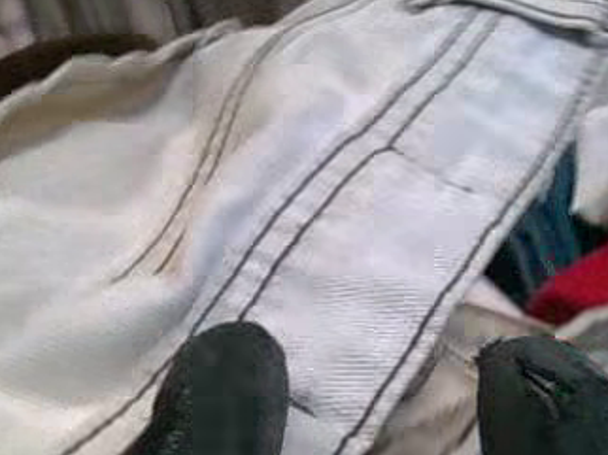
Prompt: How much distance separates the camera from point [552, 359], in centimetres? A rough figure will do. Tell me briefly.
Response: In camera coordinates, point [552, 359] has a depth of 9cm.

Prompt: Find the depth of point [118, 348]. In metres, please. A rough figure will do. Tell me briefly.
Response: Point [118, 348] lies at roughly 0.13m from the camera.

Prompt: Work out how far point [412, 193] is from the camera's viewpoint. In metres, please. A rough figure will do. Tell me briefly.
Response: Point [412, 193] sits 0.15m from the camera.

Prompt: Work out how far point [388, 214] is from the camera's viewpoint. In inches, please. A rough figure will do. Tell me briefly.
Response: From where the picture was taken, point [388, 214] is about 6in away.

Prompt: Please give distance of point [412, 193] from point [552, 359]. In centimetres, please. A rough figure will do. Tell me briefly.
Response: A string stretched from point [412, 193] to point [552, 359] would measure 7cm.

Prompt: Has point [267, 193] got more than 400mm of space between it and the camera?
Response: Nope.

